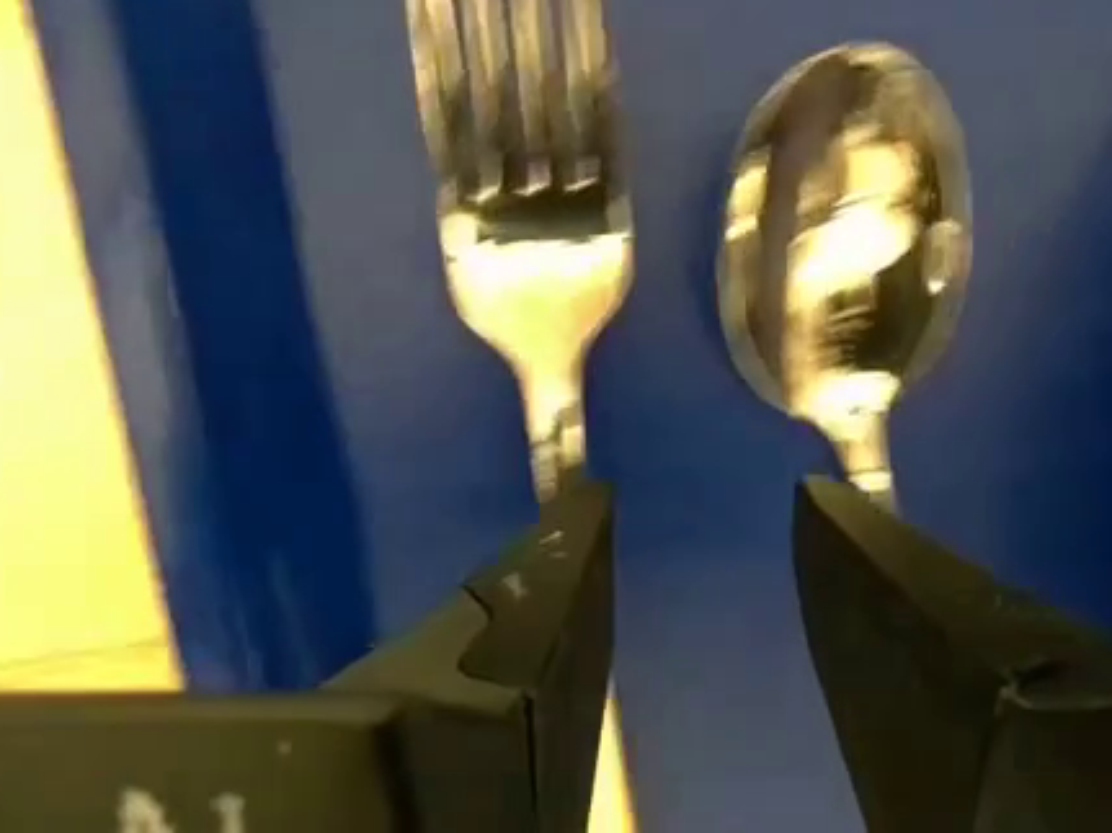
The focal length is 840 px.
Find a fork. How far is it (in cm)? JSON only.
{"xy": [509, 55], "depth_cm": 11.8}
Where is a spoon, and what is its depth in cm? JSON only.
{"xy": [847, 212], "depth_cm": 11.7}
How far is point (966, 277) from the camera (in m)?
0.122
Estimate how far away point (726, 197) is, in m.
0.127
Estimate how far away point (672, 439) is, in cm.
13.3
